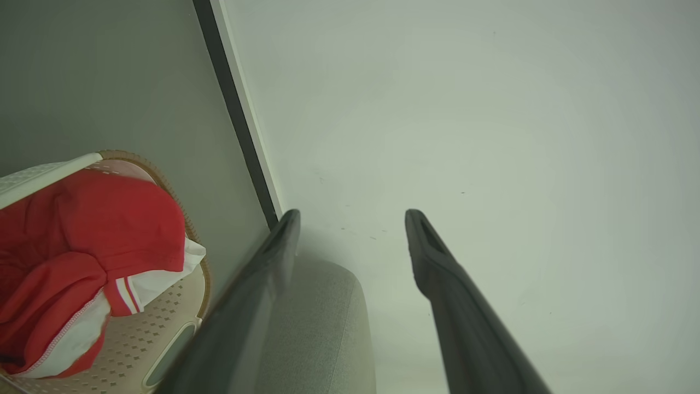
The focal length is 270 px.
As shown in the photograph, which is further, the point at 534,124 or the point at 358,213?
the point at 358,213

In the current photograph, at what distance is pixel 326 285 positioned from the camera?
737 millimetres

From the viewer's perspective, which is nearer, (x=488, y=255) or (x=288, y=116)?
(x=288, y=116)

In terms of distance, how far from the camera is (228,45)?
0.553 m

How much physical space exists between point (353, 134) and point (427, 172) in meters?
0.209

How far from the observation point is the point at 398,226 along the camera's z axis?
771 millimetres

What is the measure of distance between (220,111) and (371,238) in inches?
21.13

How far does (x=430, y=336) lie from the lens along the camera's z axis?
3.468ft

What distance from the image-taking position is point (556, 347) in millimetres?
977

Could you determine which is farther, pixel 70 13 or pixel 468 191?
pixel 468 191

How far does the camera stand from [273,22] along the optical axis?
1.708ft

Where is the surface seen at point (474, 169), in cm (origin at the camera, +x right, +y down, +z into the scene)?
(30.0, -9.6, 64.5)

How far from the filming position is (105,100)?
0.402m

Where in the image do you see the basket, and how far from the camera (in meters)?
(158, 350), 0.388 meters

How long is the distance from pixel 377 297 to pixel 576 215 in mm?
648

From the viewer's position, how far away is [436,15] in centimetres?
48.5

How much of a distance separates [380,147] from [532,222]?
1.501 ft

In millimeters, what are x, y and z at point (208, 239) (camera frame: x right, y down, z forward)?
(-348, 75, 635)
